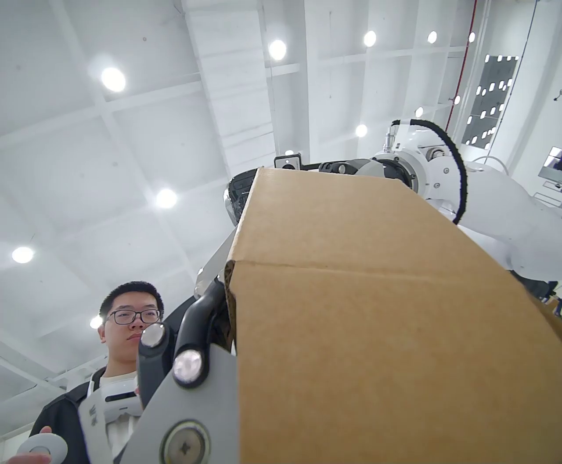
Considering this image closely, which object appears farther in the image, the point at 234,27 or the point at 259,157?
the point at 259,157

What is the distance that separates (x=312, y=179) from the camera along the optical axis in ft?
0.35

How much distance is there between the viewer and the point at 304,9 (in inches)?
120.34

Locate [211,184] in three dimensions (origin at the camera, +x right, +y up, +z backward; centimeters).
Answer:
(-118.3, 82.7, -410.1)

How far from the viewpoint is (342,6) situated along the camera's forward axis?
3.29 meters

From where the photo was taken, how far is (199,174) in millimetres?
3939

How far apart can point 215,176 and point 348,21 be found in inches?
145.83

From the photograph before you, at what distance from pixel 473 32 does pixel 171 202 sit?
26.408 feet

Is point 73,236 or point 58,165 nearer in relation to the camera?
point 58,165

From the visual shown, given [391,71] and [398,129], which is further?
[391,71]

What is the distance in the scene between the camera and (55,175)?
2.99 meters

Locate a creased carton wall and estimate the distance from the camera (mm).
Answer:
[372,316], 53 mm

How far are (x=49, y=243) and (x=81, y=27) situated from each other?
128.83 inches

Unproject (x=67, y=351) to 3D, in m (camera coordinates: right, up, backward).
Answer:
(-4.535, -2.739, -4.396)

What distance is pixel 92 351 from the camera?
4620 millimetres

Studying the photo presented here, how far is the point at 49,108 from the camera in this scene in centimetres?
258.0

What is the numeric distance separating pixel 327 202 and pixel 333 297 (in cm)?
4.5

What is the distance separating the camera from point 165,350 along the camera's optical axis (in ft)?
0.22
